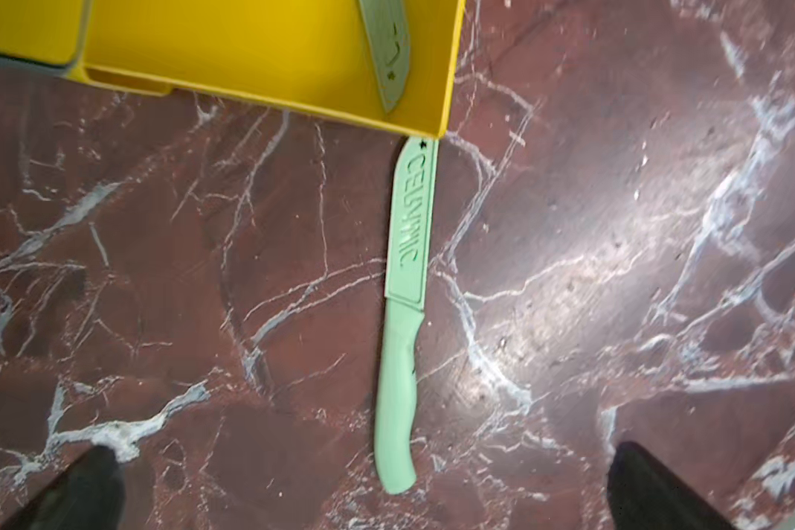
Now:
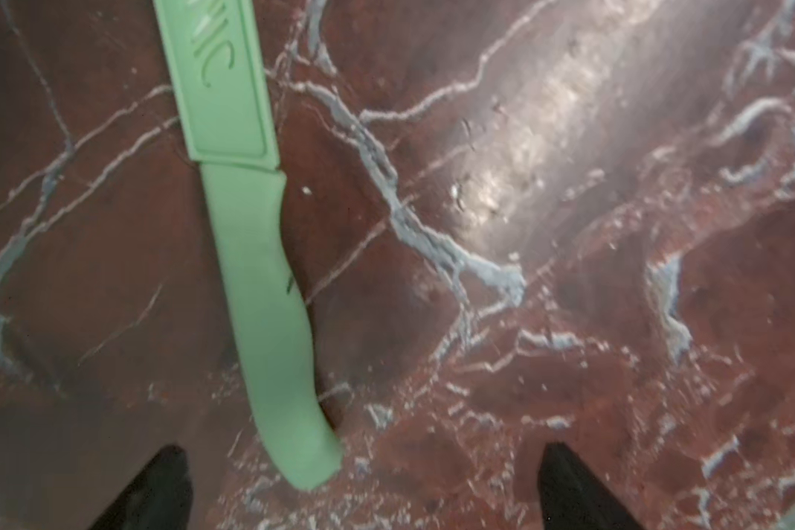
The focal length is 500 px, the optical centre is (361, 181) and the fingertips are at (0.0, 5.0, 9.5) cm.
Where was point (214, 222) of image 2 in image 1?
[385, 328]
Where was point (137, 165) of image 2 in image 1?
[353, 291]
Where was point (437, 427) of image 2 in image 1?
[469, 480]
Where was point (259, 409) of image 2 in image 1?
[379, 437]
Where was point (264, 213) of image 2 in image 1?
[411, 330]
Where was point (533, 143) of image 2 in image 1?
[545, 328]
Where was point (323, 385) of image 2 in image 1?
[413, 434]
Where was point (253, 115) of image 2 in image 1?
[418, 283]
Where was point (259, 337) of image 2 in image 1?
[392, 394]
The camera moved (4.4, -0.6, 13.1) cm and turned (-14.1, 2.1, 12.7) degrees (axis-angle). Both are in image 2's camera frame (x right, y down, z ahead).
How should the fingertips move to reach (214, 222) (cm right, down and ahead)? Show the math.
Same point in image 1: (385, 328)
Lens distortion: small
Without the rotation = (385, 328) rotated by (14.1, -2.1, -12.7) degrees = (383, 195)
Shift in x = 383 - 214 = 169 px
Pixels from centre = 383 - 361 = 22 px
Depth = (focal length × move right - pixels from centre × move ahead) / shift = (500 × 4.4 - 22 × 13.1) / 169 = (2200 - 288.2) / 169 = 1911.8 / 169 = 11.3 cm
Right of the camera = (x - centre x) × depth / focal length = (214 - 361) × 11.3 / 500 = -3.3 cm
Down from the camera = (y - centre y) × depth / focal length = (222 - 181) × 11.3 / 500 = 0.9 cm
From the fingertips = (right, down, depth) - fingertips = (-3.3, 0.9, 11.3) - (0.0, 5.0, 9.5) = (-3.3, -4.1, 1.8) cm
Between the fingers? no
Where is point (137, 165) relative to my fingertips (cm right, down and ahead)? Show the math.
Same point in image 1: (353, 291)
Lens distortion: small
Without the rotation = (353, 291) rotated by (14.1, -2.1, -12.7) degrees = (346, 168)
Shift in x = 346 - 137 = 209 px
Pixels from centre = 346 - 361 = -15 px
Depth = (focal length × move right - pixels from centre × move ahead) / shift = (500 × 4.4 - (-15) × 13.1) / 209 = (2200 - (-196.5)) / 209 = 2396.5 / 209 = 11.5 cm
Right of the camera = (x - centre x) × depth / focal length = (137 - 361) × 11.5 / 500 = -5.2 cm
Down from the camera = (y - centre y) × depth / focal length = (165 - 181) × 11.5 / 500 = -0.4 cm
From the fingertips = (right, down, depth) - fingertips = (-5.2, -0.4, 11.5) - (0.0, 5.0, 9.5) = (-5.2, -5.4, 2.0) cm
Between the fingers? no
